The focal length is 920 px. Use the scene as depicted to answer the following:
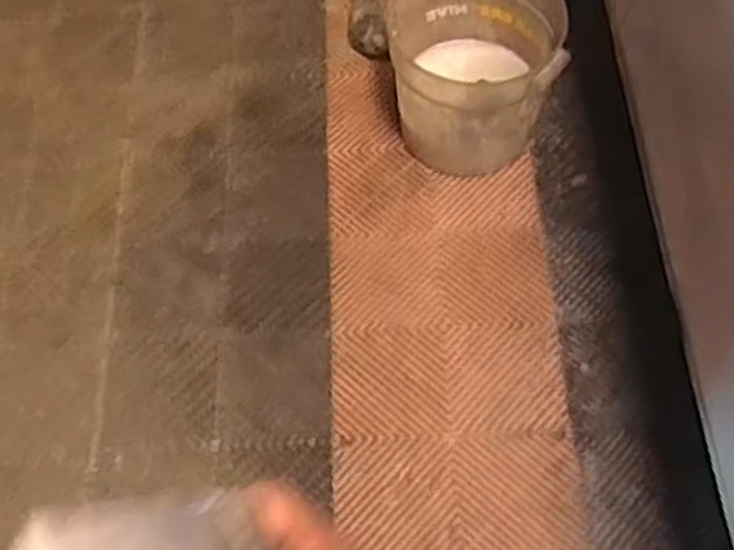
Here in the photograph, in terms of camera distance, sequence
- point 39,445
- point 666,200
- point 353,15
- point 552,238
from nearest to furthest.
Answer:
point 666,200
point 39,445
point 552,238
point 353,15

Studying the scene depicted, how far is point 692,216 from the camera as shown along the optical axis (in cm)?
124.4

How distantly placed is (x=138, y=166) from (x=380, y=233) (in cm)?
51.4

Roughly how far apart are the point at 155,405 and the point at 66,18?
37.97 inches

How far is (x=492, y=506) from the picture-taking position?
1.50 metres

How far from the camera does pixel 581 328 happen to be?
5.417 ft

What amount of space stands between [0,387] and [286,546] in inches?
53.19

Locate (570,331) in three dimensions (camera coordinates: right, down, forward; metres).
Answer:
(0.363, 0.102, 1.645)

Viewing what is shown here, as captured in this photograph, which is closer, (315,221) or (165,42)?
(315,221)

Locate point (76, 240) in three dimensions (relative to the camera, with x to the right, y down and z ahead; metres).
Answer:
(-0.565, -0.066, 1.774)

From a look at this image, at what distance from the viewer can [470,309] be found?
5.537ft

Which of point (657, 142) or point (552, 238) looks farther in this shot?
point (552, 238)

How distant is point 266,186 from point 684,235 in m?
0.81

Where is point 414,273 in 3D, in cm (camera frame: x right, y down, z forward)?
(8.9, -0.2, 172.3)

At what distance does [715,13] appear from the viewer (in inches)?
45.46

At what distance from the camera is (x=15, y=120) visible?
1.91 metres

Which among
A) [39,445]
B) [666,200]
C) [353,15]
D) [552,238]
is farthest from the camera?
[353,15]

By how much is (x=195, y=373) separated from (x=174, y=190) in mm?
396

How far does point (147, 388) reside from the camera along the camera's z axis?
1594mm

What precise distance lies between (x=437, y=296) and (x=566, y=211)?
299mm

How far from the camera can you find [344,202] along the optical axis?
1.76m

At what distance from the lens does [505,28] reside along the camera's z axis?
176.4 cm
